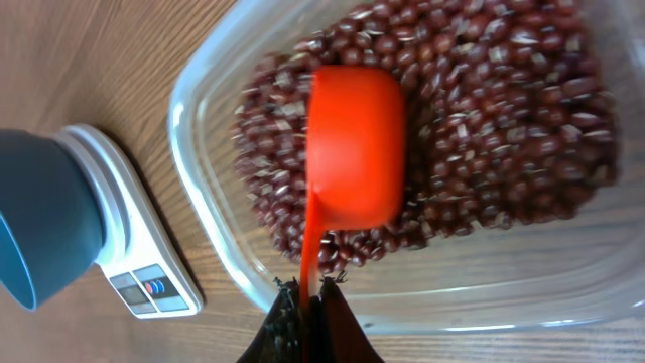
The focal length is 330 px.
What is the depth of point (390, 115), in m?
0.103
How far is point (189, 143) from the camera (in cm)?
14.0
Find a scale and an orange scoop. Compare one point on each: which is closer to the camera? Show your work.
Scale: at (137, 260), depth ≈ 32.4 cm
Orange scoop: at (357, 111), depth ≈ 10.1 cm
Comparison: 10.1 < 32.4
Closer to the camera: orange scoop
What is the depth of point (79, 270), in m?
0.289
